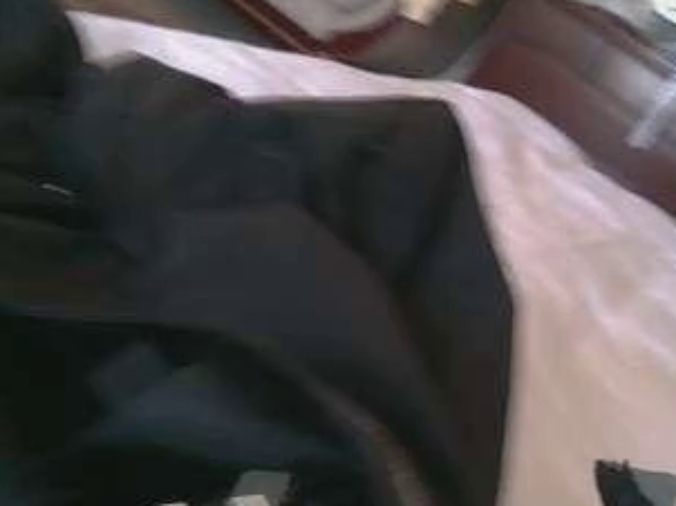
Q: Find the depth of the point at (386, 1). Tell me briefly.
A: 3.14 m.
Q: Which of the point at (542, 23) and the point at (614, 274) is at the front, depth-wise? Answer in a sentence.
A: The point at (614, 274) is nearer the lens.
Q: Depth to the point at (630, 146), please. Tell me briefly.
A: Close to 3.04 m.
